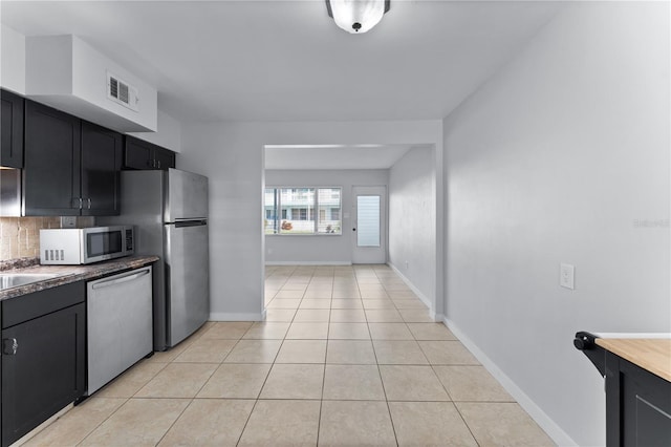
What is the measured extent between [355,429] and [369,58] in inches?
104

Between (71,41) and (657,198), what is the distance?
3.45 metres

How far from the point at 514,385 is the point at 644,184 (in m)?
1.67

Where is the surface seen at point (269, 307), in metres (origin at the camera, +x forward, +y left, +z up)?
(4.44, 0.97, -1.26)

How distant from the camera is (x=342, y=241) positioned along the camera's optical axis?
8078 mm

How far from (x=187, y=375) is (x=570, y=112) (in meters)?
3.38

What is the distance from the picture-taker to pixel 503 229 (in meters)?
2.38

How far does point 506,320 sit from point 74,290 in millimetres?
3183

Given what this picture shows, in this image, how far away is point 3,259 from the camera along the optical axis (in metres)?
2.24

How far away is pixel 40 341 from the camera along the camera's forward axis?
1839 mm

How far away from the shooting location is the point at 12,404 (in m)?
1.67

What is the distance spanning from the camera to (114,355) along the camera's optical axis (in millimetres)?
2402

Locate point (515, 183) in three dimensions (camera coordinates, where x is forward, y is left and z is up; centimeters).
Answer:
(223, -134, 30)

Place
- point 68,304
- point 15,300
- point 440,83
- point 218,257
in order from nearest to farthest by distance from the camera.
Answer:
point 15,300
point 68,304
point 440,83
point 218,257

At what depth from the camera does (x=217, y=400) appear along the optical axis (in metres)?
2.24

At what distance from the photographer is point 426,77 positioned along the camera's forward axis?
104 inches

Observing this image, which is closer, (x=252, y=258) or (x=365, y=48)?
(x=365, y=48)

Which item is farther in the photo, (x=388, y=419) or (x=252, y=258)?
(x=252, y=258)

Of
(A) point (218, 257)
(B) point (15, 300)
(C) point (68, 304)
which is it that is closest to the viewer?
(B) point (15, 300)

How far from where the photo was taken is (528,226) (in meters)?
2.06

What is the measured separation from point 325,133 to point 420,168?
73.6 inches

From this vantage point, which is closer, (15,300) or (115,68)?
(15,300)

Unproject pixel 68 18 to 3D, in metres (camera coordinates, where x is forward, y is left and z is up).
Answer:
(1.88, 1.68, 1.29)
